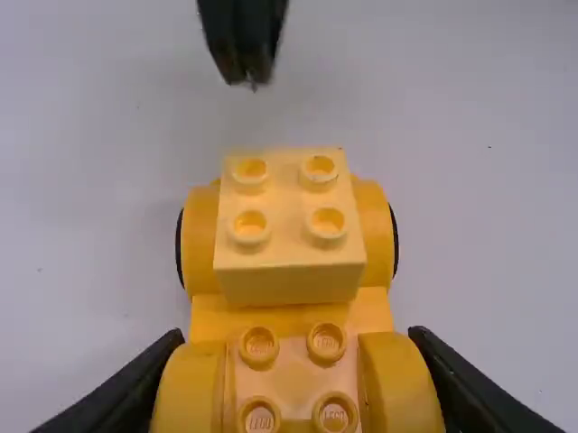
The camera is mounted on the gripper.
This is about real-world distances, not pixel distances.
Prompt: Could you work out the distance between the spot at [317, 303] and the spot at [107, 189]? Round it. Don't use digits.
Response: Ten centimetres

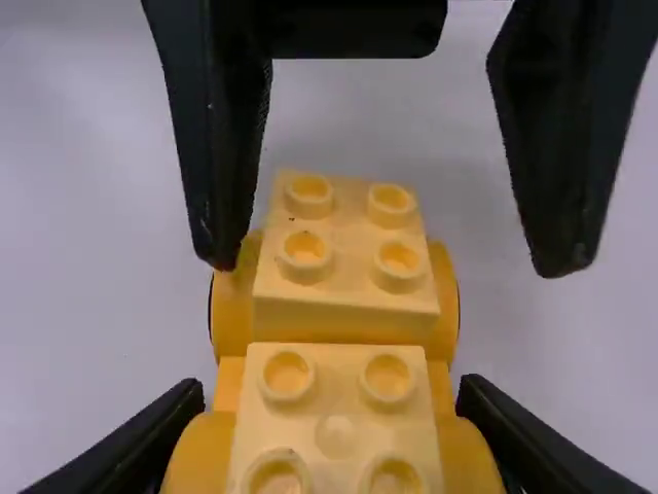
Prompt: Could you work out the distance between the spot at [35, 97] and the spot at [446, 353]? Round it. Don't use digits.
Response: Twenty-four centimetres

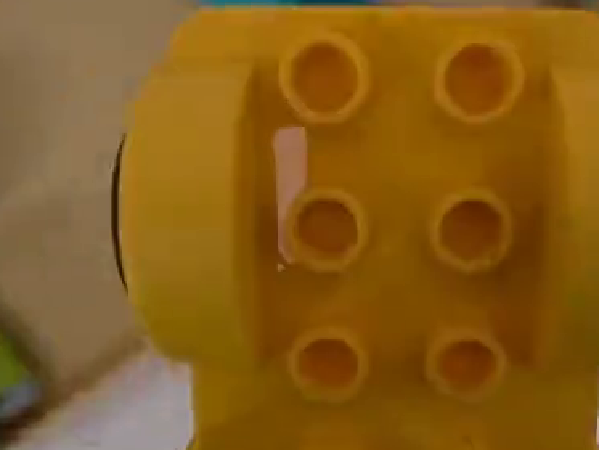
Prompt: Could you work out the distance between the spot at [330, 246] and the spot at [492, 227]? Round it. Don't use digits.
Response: Two centimetres

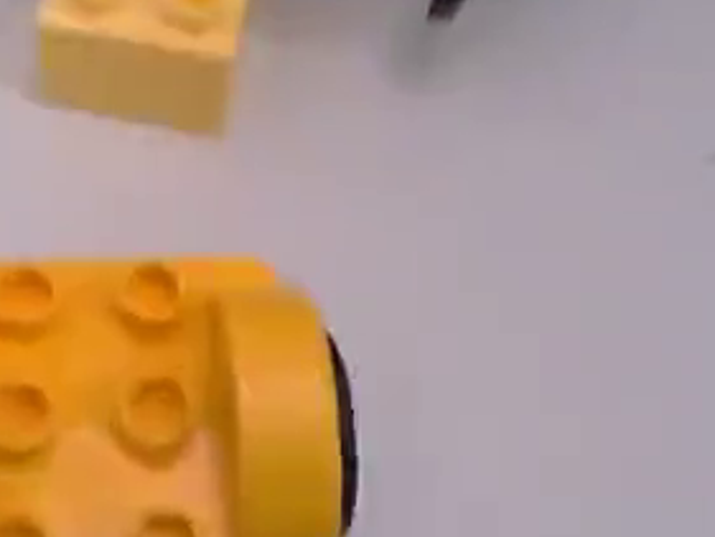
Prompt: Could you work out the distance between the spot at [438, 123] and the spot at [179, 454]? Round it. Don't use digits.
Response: Nine centimetres

